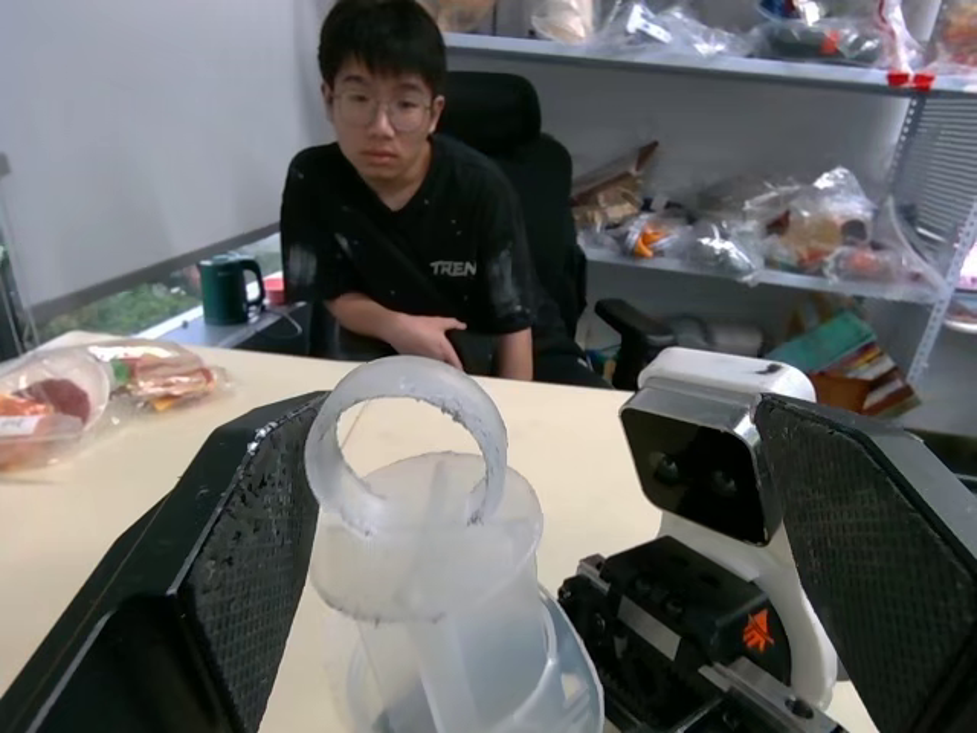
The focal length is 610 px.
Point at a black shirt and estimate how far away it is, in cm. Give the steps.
Pixel: (446, 255)
Endpoints: (283, 203), (525, 245)
Size in the image = √((525 - 283)² + (245 - 203)²) = 246 px
Actual size ≈ 42.1 cm
Depth = focal length · actual size / size in the image = 610 · 42.1 / 246 = 104.4 cm
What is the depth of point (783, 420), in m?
0.093
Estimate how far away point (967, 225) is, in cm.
129.8
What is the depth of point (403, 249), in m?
1.015
